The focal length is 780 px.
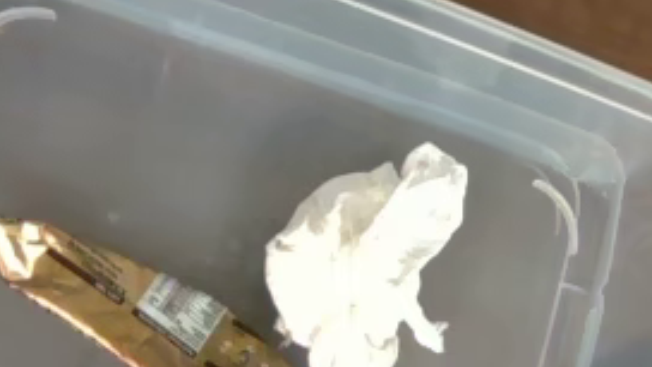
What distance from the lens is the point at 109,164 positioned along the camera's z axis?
1.120ft

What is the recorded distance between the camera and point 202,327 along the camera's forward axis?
0.315 metres

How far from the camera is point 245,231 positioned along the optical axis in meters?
0.341

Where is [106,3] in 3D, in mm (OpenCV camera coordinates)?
(-90, -75, 348)

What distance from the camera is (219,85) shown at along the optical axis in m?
0.349

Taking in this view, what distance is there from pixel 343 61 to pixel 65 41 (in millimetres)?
116

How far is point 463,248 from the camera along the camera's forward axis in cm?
34.8

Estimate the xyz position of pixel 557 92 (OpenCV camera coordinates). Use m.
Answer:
(0.086, -0.034, 0.281)

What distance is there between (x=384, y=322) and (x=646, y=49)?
0.638 feet

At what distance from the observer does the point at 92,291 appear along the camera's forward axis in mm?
302

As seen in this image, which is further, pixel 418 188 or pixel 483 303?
pixel 483 303

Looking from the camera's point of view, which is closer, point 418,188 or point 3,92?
point 418,188

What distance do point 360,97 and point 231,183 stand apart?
68 mm

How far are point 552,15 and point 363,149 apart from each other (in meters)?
0.116

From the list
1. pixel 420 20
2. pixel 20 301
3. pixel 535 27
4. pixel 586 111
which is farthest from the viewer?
pixel 535 27

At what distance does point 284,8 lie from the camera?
305 millimetres

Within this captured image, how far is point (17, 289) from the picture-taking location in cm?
29.9

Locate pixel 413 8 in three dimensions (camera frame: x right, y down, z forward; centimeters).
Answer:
(3.0, -5.9, 26.5)

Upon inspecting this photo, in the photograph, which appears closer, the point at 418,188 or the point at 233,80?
the point at 418,188

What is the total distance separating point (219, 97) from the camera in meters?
0.349

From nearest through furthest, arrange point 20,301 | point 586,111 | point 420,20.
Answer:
1. point 420,20
2. point 586,111
3. point 20,301

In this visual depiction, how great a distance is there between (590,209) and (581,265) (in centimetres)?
2.6

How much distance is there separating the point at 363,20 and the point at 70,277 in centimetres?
14.3
